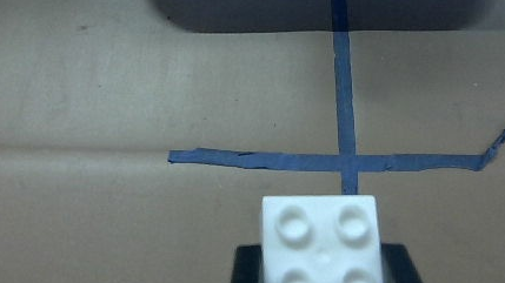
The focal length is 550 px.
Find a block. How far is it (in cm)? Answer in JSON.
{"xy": [320, 240], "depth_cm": 14.8}
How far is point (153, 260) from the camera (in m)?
0.288
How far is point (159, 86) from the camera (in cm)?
32.9
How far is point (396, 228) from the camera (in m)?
0.300
